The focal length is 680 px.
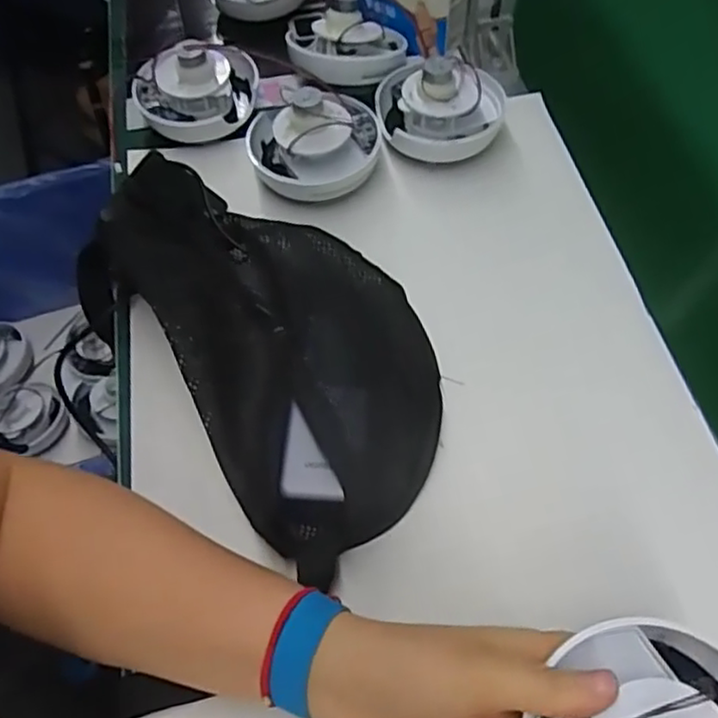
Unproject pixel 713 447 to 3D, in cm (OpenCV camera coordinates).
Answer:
(22.4, 5.6, 42.8)

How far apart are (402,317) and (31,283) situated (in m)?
0.614

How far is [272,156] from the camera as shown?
0.552 metres

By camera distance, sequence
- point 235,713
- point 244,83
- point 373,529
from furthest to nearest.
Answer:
point 244,83, point 373,529, point 235,713

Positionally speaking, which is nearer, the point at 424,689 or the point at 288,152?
the point at 424,689

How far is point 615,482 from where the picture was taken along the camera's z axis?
441 mm

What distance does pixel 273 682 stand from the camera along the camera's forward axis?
325mm

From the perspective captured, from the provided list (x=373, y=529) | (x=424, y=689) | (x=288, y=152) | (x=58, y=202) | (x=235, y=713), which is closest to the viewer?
(x=424, y=689)

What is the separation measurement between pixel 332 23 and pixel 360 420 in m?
0.360

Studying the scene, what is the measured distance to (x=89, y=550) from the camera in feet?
1.073

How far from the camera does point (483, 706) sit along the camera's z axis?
28.1cm

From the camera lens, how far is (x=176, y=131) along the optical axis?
1.830 ft

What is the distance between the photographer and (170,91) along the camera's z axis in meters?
0.562

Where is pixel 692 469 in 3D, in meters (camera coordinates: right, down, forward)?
(0.211, 0.070, 0.428)

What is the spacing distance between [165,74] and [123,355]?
0.243 m

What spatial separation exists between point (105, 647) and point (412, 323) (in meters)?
0.267

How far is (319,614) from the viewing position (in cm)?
32.9

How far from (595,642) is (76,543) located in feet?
0.822

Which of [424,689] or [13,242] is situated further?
[13,242]

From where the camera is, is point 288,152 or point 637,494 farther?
point 288,152

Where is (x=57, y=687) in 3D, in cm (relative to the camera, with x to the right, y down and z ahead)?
(-20.4, 22.2, 45.6)

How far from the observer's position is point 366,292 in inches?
18.29

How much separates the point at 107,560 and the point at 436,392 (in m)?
0.225
